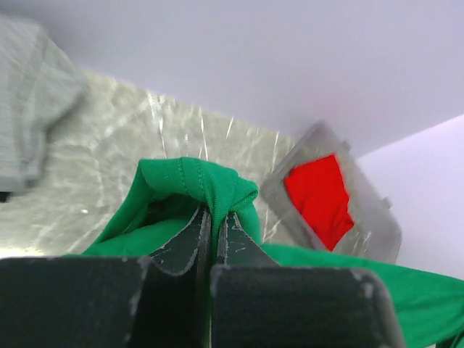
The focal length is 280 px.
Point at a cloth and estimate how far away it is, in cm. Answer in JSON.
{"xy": [315, 186], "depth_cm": 76.0}
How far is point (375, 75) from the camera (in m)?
0.597
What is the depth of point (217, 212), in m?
0.126
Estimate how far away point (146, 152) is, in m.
0.554
